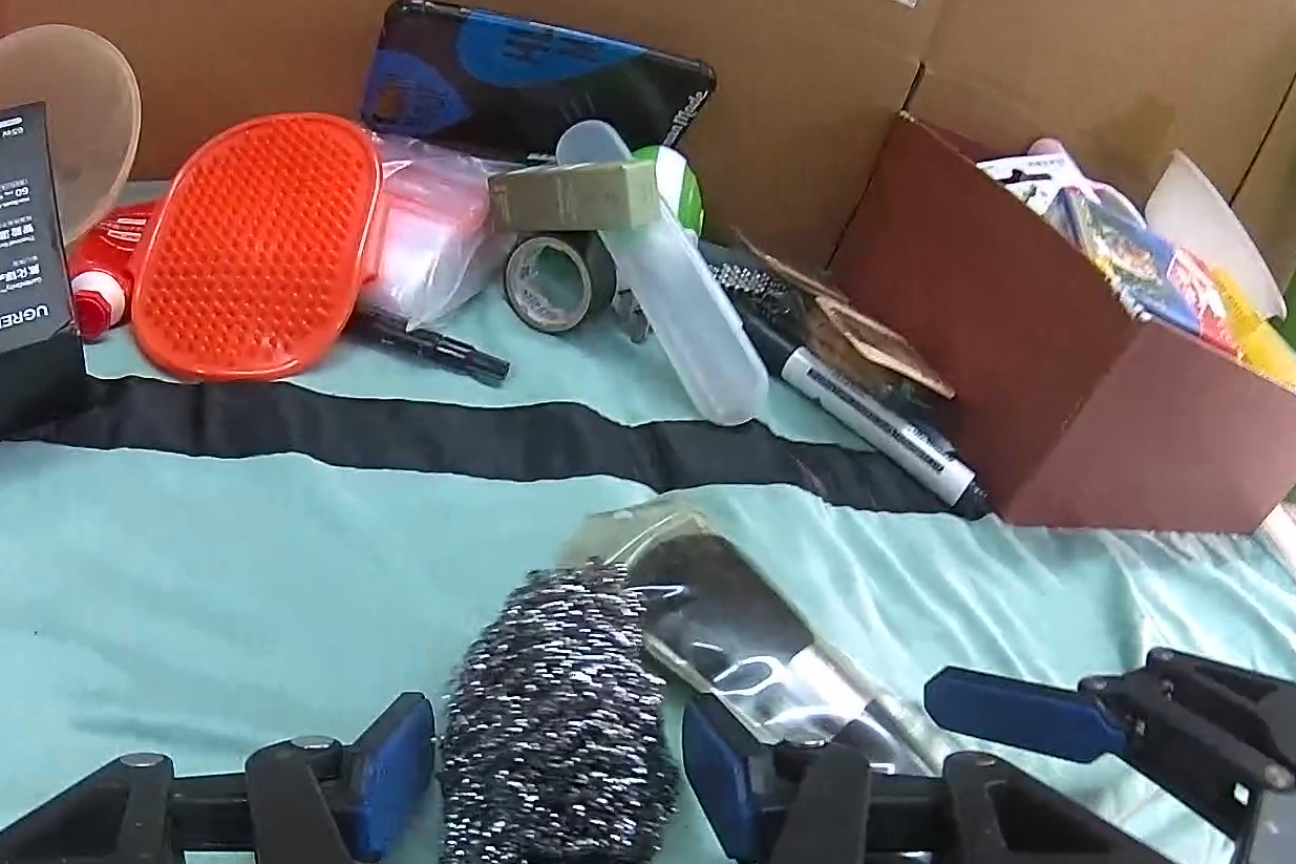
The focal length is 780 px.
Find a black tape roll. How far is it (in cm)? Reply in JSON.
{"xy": [557, 280], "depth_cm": 27.6}
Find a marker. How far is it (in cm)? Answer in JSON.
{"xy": [790, 360], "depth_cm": 28.9}
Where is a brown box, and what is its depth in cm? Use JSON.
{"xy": [1087, 418], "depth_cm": 23.2}
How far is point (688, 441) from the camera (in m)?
0.245
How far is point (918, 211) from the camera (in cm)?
30.7
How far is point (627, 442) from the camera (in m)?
0.242
